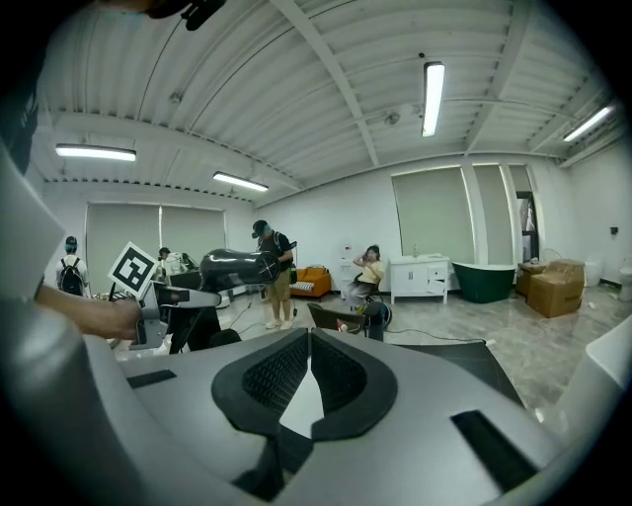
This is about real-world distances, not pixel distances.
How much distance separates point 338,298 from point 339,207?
6.473ft

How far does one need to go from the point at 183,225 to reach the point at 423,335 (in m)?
4.854

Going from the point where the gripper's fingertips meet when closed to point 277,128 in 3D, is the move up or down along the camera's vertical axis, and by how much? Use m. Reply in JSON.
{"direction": "up", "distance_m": 1.756}

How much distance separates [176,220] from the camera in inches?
104.92

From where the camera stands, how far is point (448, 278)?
218.0cm

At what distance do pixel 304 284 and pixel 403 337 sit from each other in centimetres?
208.6

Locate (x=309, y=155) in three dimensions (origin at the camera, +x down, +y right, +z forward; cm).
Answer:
(-175.3, -8.9, 239.1)

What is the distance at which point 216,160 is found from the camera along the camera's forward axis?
1.818 metres

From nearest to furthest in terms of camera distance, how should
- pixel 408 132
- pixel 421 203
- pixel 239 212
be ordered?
pixel 408 132
pixel 421 203
pixel 239 212

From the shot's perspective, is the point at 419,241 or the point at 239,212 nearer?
the point at 419,241

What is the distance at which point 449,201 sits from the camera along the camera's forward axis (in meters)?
2.204

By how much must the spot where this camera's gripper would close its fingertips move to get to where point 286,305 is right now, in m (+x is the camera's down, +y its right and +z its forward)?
(0.736, -0.415, 2.086)

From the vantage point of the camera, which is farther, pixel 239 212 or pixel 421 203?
pixel 239 212

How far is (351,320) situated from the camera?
1106mm

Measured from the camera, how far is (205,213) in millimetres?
3256

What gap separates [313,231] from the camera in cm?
349.9

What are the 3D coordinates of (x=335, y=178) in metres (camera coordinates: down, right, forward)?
(-1.622, 0.442, 2.998)

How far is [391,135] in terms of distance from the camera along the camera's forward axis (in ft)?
6.150

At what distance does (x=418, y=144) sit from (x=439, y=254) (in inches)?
81.20

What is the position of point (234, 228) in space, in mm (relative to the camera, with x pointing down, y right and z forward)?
(-705, -2235, 3869)

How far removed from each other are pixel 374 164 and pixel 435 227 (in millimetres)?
1685

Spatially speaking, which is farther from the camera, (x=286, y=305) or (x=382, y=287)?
(x=382, y=287)

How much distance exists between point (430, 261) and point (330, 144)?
8.192 feet

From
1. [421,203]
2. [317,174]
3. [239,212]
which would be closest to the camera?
[421,203]

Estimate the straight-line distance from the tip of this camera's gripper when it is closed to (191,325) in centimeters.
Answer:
27.8

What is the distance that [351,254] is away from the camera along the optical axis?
9.673ft

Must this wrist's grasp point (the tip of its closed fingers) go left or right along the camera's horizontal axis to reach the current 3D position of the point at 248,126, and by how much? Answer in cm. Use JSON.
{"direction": "left", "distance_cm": 85.2}
